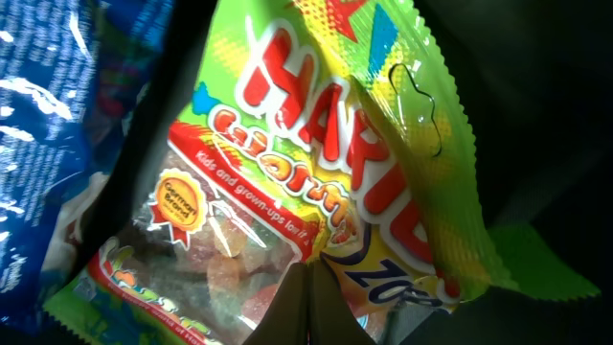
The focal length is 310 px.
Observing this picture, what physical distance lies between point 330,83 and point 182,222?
7.0 cm

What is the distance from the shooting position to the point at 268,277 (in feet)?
0.36

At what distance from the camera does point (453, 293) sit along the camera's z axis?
0.309ft

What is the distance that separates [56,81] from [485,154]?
13.3cm

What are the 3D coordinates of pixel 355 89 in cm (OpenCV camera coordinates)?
(1.5, -2.3, 9.0)

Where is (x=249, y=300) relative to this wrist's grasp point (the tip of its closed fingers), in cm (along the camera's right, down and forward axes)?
(-2.0, 1.2, 1.8)

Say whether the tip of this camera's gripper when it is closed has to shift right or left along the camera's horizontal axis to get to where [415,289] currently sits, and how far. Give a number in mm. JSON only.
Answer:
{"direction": "right", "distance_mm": 34}

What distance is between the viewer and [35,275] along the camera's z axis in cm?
10.7

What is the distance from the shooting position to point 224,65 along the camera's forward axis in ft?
0.29

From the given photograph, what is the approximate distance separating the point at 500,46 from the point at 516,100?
1.8 centimetres

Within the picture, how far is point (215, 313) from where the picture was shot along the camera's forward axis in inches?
4.51

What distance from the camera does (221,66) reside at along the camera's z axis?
0.289 ft

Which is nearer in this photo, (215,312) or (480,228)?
(480,228)

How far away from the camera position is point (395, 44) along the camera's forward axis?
8.4 cm

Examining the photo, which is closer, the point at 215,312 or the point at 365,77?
the point at 365,77

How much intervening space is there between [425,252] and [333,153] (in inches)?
1.61

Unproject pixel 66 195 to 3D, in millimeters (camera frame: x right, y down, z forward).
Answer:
(-76, 8, 99)

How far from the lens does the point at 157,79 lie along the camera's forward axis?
0.11 metres

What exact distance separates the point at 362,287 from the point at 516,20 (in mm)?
95

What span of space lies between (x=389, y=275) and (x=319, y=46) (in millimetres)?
70

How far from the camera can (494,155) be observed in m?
0.11

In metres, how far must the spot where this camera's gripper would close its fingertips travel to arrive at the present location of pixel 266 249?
0.02

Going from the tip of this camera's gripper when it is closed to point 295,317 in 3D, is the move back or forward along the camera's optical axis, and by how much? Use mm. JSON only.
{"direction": "back", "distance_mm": 34}

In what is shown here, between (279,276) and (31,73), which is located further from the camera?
(279,276)

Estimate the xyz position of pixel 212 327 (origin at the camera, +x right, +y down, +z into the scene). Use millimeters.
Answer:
(-34, 58, 115)
